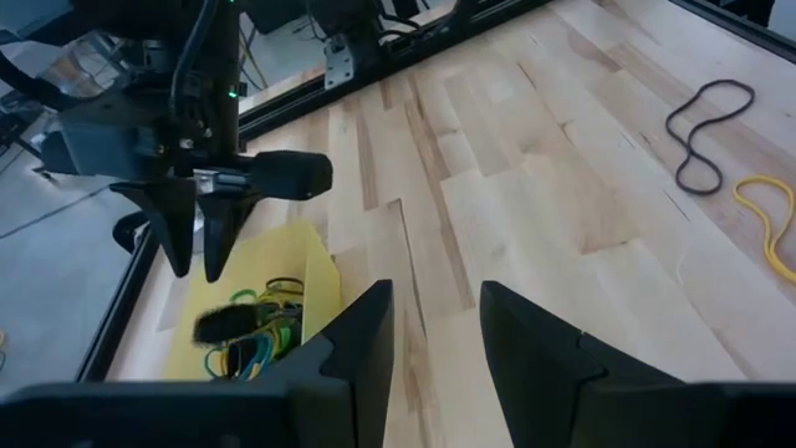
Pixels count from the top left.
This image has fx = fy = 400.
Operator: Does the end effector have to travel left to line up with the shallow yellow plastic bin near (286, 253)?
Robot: Yes.
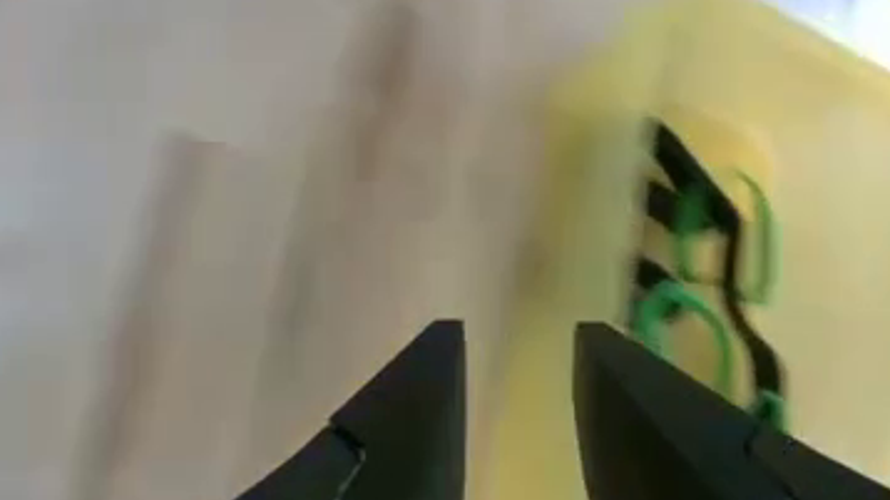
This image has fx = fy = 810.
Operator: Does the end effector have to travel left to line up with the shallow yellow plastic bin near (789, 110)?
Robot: No.
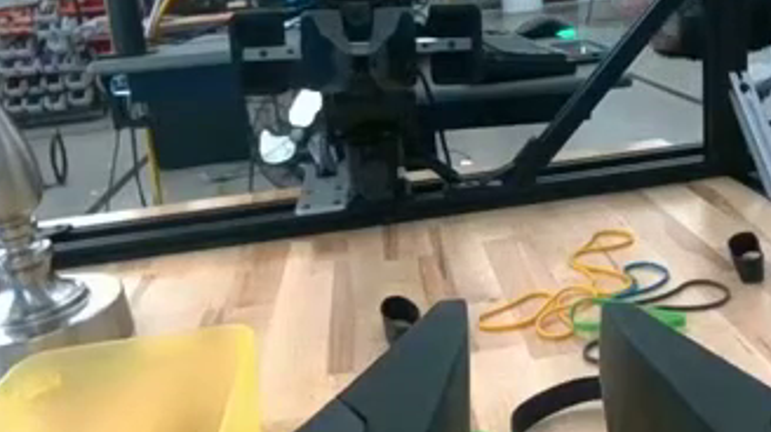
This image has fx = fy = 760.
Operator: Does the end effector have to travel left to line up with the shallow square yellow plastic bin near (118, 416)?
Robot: Yes.
